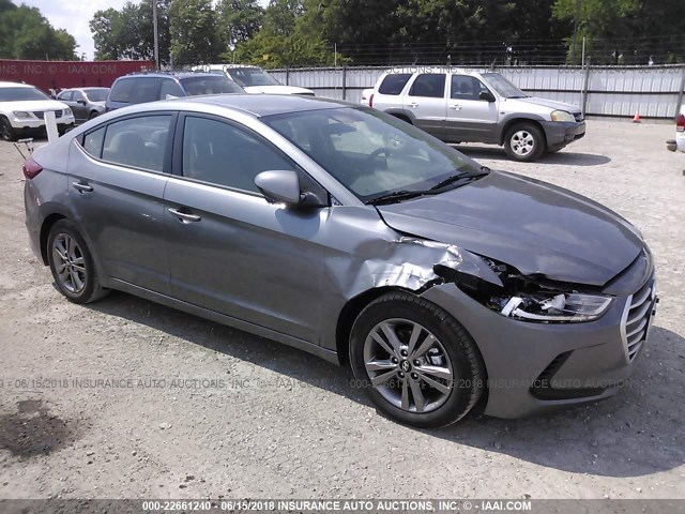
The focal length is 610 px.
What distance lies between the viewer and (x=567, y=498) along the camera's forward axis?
269 centimetres

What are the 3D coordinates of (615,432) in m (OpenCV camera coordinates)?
(1.42, 0.91, 3.16)

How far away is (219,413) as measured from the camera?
3.39m

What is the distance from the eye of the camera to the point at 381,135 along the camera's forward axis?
4199mm

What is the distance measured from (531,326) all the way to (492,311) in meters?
0.19

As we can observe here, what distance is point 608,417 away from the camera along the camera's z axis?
3289mm

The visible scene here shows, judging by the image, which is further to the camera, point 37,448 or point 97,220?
point 97,220

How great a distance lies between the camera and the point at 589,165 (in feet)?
36.9

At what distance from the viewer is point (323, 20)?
145 ft

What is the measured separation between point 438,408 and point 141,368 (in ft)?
6.37

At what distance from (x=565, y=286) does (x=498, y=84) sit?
10.4 m

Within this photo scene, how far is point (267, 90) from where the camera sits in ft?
49.1

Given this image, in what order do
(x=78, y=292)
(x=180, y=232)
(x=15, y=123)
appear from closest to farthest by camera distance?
(x=180, y=232) < (x=78, y=292) < (x=15, y=123)

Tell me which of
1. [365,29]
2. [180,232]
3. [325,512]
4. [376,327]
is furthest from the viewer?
[365,29]

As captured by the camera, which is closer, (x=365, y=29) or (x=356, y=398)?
(x=356, y=398)

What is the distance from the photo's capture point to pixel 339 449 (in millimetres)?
3070

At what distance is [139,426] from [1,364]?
53.5 inches

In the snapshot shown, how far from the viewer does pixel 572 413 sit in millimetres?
3324

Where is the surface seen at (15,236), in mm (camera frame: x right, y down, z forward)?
(-3752, -239, 6992)

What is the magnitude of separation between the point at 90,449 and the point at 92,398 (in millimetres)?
522

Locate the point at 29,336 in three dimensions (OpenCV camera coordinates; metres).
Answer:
(-2.26, 0.57, 4.39)

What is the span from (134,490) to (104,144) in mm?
2743

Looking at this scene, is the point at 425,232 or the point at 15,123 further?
the point at 15,123
